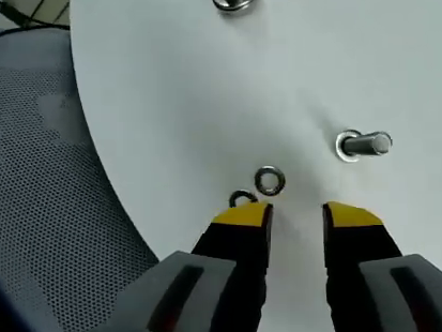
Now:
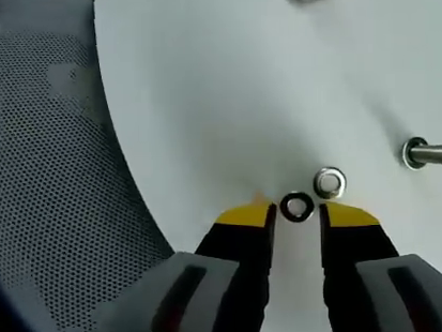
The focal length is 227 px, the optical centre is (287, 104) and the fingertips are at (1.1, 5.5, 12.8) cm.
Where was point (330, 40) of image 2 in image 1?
[259, 48]
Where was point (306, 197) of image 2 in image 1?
[250, 195]
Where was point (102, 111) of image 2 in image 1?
[86, 135]
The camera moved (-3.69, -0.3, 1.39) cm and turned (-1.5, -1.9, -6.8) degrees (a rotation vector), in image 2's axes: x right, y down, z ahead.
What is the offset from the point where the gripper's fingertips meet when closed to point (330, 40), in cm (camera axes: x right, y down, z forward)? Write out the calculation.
Same point in image 1: (259, 48)
Lens distortion: small
With the camera's turn undone = (259, 48) rotated by (1.5, 1.9, 6.8) degrees = (274, 39)
Disparity in x = 274 - 330 = -56 px
Pixels from centre = 274 - 287 = -13 px
Depth = (focal length * move right - pixels from centre * move ahead) / disparity = (227 * (-3.69) - (-13) * 1.39) / (-56) = (-837.63 - (-18.07)) / (-56) = -819.56 / (-56) = 14.6 cm
Right of the camera ~ 2.9 cm
Down from the camera ~ -4.3 cm
Offset = (right, down, depth) - fingertips = (2.9, -4.3, 14.6) - (1.1, 5.5, 12.8) = (1.8, -9.8, 1.8) cm
Between the fingers? no
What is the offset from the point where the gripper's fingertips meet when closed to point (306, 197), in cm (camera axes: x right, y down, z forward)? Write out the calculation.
Same point in image 1: (250, 195)
Lens distortion: too large to triangulate
Estimated depth ~ 12.4 cm
Right of the camera ~ 1.1 cm
Down from the camera ~ 5.4 cm
Offset = (right, down, depth) - fingertips = (1.1, 5.4, 12.4) - (1.1, 5.5, 12.8) = (0.0, -0.1, -0.4) cm
Between the fingers? yes
